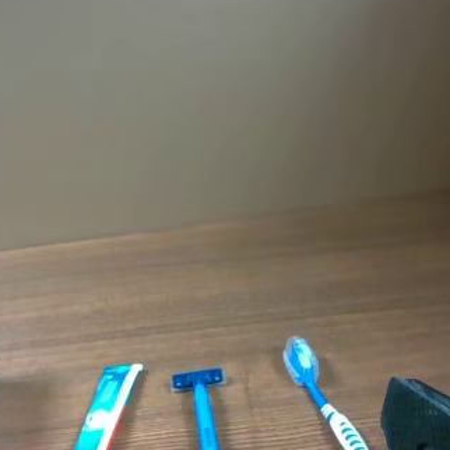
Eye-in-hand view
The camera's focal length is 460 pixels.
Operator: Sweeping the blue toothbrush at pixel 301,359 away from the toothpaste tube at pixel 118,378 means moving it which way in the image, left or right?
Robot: Right
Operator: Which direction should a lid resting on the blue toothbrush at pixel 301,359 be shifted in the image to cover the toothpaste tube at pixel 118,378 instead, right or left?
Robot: Left
